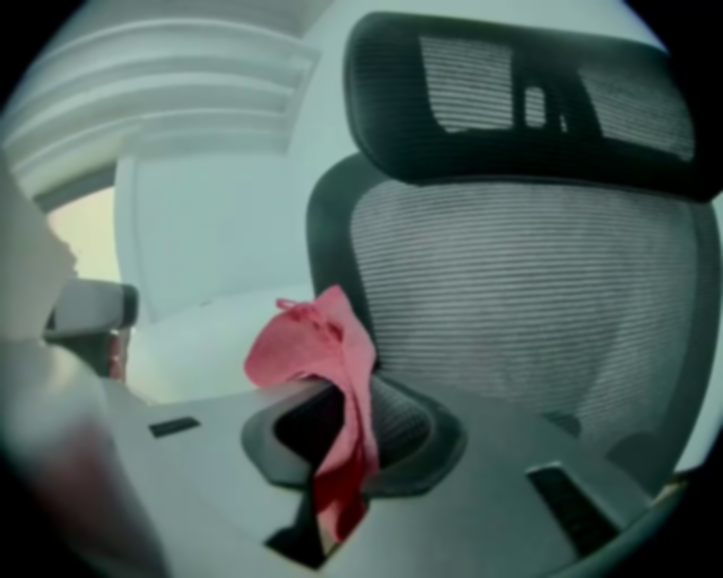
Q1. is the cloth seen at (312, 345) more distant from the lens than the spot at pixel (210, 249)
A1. nope

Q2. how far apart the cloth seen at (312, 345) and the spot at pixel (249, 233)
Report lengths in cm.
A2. 99.5 cm

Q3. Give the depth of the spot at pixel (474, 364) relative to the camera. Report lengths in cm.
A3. 11.3 cm

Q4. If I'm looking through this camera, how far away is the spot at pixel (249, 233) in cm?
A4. 83.4 cm

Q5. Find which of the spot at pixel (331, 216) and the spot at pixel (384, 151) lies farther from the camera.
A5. the spot at pixel (331, 216)

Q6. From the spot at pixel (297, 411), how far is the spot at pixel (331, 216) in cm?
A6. 16.1 cm

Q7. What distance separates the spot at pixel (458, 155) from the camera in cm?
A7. 7.9 cm

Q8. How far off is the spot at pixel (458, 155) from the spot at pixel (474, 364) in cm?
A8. 14.7 cm

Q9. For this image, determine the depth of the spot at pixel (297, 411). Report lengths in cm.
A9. 6.0 cm

